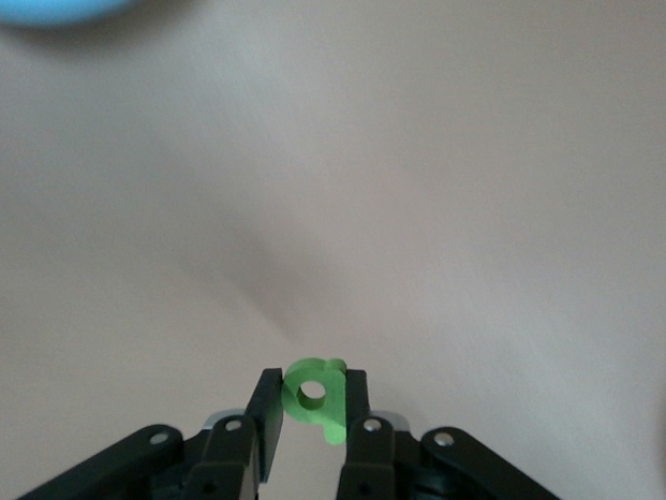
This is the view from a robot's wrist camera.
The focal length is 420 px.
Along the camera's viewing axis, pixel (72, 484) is 93 mm out.
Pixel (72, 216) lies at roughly 236 mm from the camera.
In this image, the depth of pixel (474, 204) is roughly 227 mm.
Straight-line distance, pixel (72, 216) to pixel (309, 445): 188 mm.
